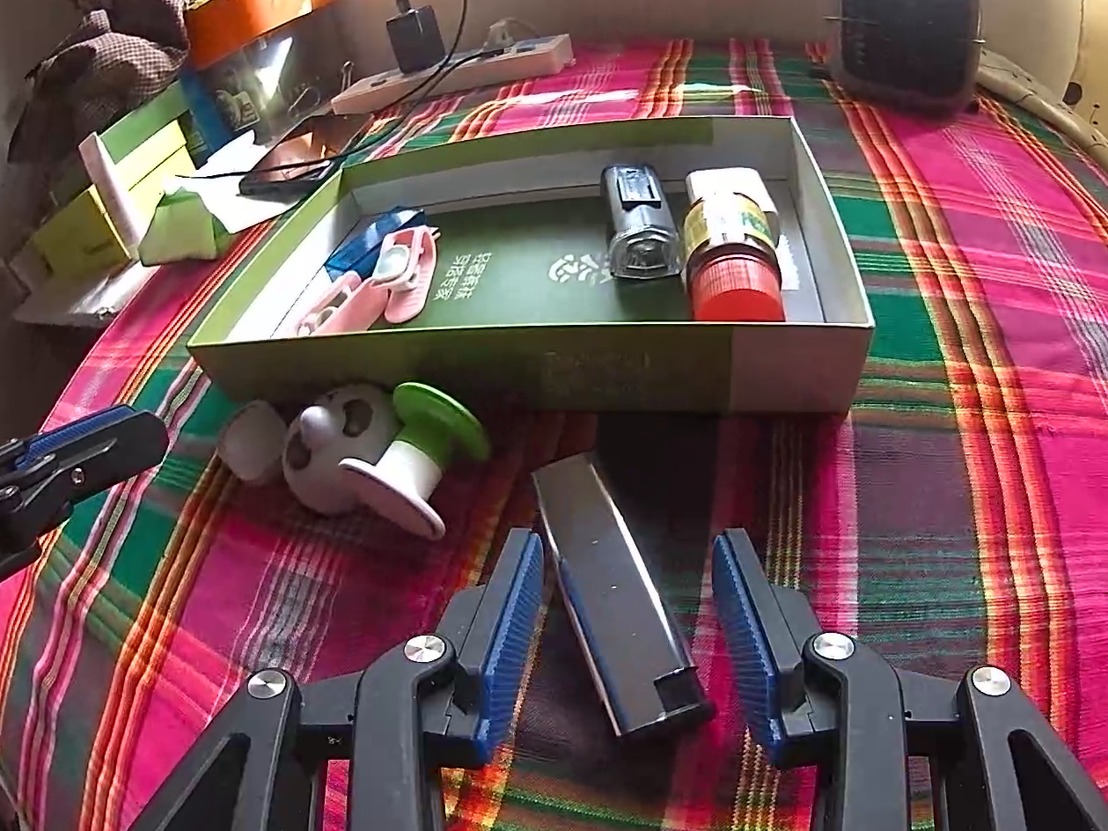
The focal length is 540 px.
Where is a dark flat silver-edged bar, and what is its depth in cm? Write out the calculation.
Location: (627, 610)
Endpoints: (569, 616), (652, 582)
Size in the image = sqrt((652 - 569)^2 + (616 - 582)^2) = 90 px
Actual size: about 2.1 cm
Depth = focal length * actual size / size in the image = 540 * 2.1 / 90 = 12.6 cm
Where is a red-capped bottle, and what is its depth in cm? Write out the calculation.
Location: (732, 249)
Endpoints: (685, 262), (776, 254)
Size in the image = sqrt((776 - 685)^2 + (262 - 254)^2) = 91 px
Actual size: about 2.9 cm
Depth = focal length * actual size / size in the image = 540 * 2.9 / 91 = 17.2 cm
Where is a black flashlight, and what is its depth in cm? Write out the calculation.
Location: (640, 227)
Endpoints: (610, 224), (672, 218)
Size in the image = sqrt((672 - 610)^2 + (224 - 218)^2) = 62 px
Actual size: about 2.3 cm
Depth = focal length * actual size / size in the image = 540 * 2.3 / 62 = 20.0 cm
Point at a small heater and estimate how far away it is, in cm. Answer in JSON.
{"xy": [908, 25], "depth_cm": 26.5}
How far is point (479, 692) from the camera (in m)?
0.072
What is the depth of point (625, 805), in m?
0.095
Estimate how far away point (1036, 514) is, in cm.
12.1
